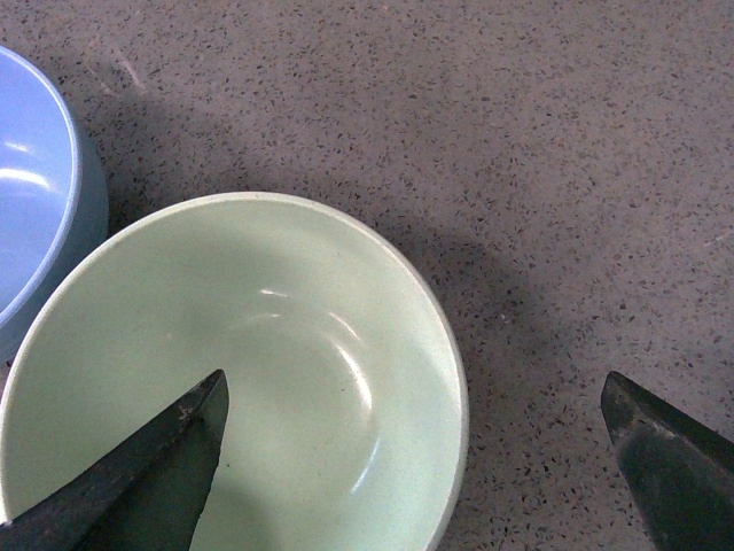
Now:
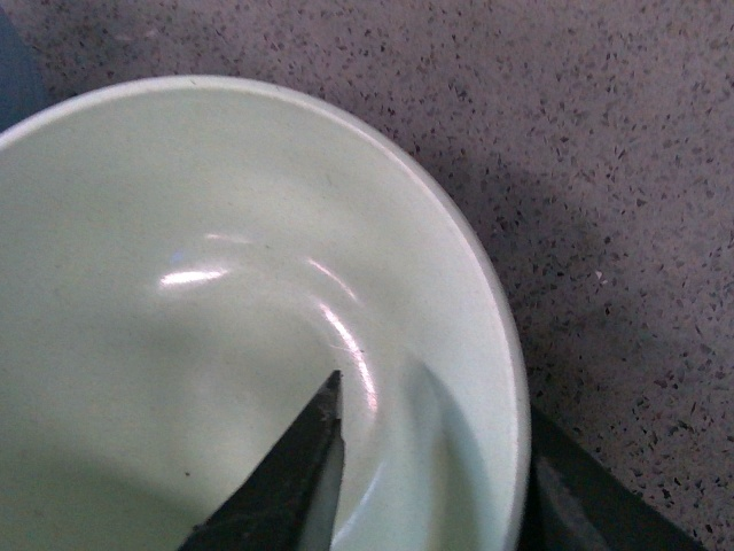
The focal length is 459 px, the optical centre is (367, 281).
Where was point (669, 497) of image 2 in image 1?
[548, 470]
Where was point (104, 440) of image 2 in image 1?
hidden
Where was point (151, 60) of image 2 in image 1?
[174, 149]
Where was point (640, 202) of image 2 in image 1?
[531, 265]
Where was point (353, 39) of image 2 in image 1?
[329, 140]
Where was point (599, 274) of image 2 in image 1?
[503, 316]
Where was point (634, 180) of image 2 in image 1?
[528, 250]
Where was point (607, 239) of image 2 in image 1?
[509, 291]
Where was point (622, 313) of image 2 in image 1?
[518, 344]
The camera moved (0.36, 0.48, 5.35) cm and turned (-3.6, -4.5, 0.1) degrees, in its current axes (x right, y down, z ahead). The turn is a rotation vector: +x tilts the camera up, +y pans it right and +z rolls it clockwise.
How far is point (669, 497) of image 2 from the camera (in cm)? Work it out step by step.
In image 1: (548, 470)
Lens distortion: small
Corrected for the turn = (548, 470) rotated by (3.6, 4.5, -0.1) degrees = (586, 443)
Disparity in x = 586 − 669 = -83 px
Pixels from centre = 586 − 367 = 219 px
Depth = (focal length × move right − pixels from centre × move ahead) / disparity = (459 × 0.36 − 219 × 5.35) / (-83) = (165.24 − 1171.65) / (-83) = -1006.41 / (-83) = 12.1 cm
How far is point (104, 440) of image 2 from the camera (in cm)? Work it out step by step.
In image 1: hidden, so can't triangulate
Estimated depth ≈ 11.8 cm
